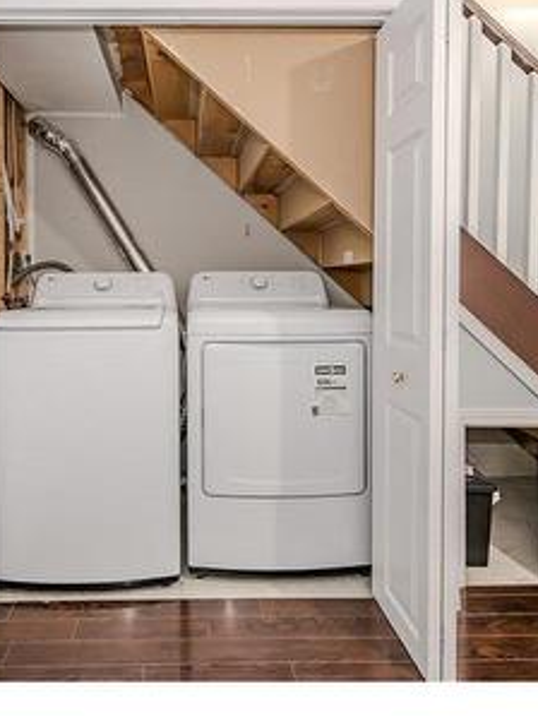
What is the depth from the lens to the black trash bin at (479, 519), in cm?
266.6
